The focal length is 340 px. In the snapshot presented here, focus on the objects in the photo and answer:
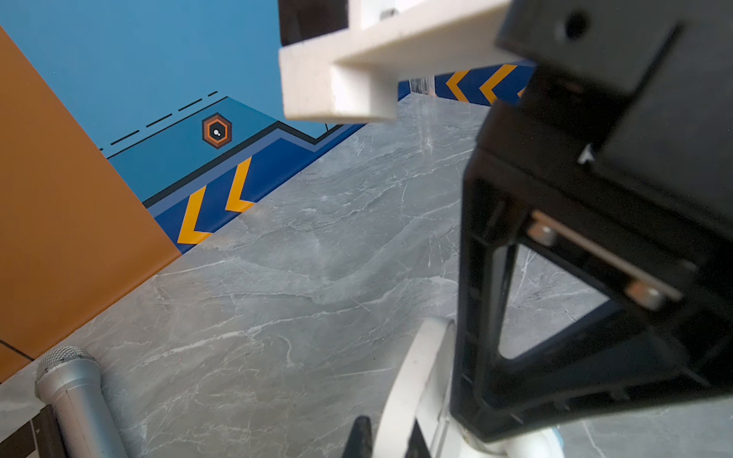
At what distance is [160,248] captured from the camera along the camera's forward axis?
51.0cm

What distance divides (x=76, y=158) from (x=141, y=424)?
290mm

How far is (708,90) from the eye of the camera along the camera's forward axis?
3.3 cm

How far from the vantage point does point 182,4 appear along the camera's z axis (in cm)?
44.1

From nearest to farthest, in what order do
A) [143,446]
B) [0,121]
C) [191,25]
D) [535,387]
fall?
1. [535,387]
2. [143,446]
3. [0,121]
4. [191,25]

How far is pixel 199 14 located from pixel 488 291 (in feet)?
1.720

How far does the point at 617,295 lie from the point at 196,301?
1.506 feet

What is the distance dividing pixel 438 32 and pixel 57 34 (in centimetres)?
47.0

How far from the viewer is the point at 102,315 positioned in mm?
452

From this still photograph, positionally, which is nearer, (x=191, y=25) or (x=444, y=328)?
(x=444, y=328)

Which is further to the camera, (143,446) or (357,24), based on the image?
(143,446)

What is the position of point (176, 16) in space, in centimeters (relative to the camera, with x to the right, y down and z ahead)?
(-23.3, -24.5, 43.9)

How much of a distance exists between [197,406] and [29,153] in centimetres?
31.1

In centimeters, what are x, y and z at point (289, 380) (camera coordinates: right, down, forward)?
(-7.5, 13.9, 32.9)

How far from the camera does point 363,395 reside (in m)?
0.302

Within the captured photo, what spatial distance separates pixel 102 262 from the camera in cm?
46.3

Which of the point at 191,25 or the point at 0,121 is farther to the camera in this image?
the point at 191,25

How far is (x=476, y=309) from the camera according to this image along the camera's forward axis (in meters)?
0.085

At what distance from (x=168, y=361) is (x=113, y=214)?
203 mm

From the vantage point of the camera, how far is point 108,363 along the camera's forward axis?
1.288 ft

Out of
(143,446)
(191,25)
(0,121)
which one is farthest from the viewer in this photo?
(191,25)

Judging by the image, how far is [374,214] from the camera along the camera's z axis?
478mm

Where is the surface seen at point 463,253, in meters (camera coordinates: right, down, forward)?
(0.023, 0.005, 0.078)
